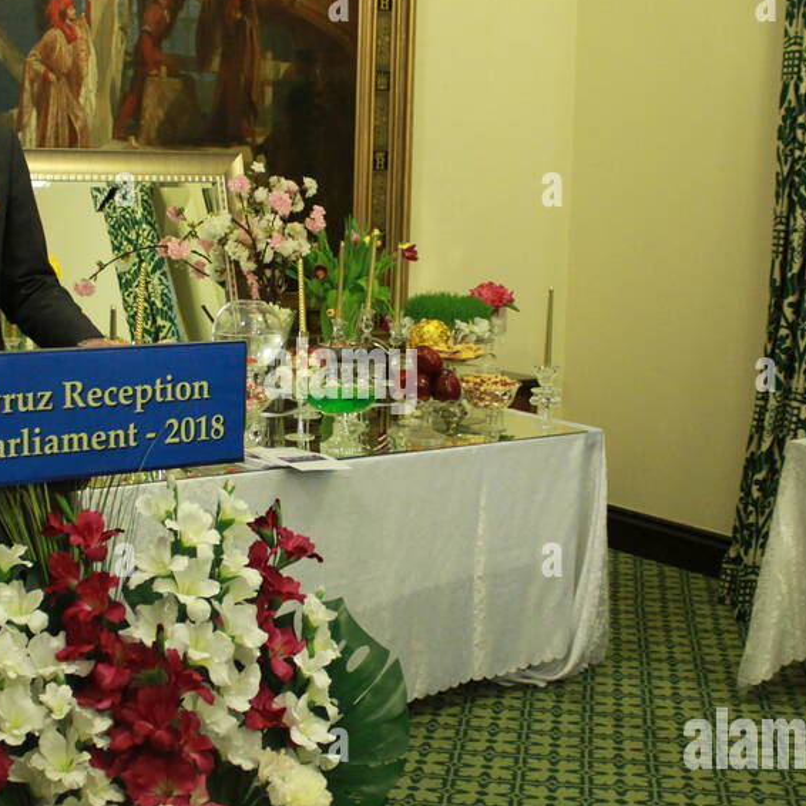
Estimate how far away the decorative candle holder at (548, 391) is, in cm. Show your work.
Endpoints: (551, 363), (545, 418)
Real size: about 16.7 cm
Size in the image = sqrt((551 - 545)^2 + (418 - 363)^2) = 55 px
Focal length: about 1610 px
Depth = focal length * real size / size in the image = 1610 * 16.7 / 55 = 488.9 cm
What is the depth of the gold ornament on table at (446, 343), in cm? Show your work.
Endpoints: (408, 327), (484, 355)
Real size: about 24.7 cm
Size in the image = sqrt((484 - 408)^2 + (355 - 327)^2) = 81 px
Depth = focal length * real size / size in the image = 1610 * 24.7 / 81 = 491.0 cm
